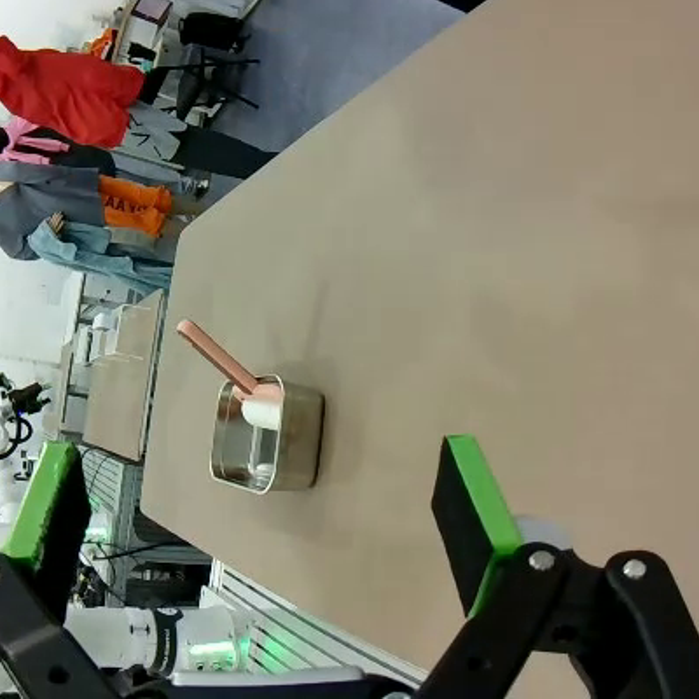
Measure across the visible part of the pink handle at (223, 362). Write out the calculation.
Real span ≈ 10.6 cm
Edges: (180, 322), (252, 388)
Apparent span = √((252 − 180)² + (388 − 322)²) = 98 px
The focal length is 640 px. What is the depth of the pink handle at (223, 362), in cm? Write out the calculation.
Depth = focal length × real span ÷ apparent span = 640 × 10.6 ÷ 98 = 69.2 cm
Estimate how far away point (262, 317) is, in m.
0.864
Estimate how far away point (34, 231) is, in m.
3.232
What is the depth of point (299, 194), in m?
0.838
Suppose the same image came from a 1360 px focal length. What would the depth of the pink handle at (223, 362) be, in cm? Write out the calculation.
Depth = focal length × real span ÷ apparent span = 1360 × 10.6 ÷ 98 = 147.1 cm
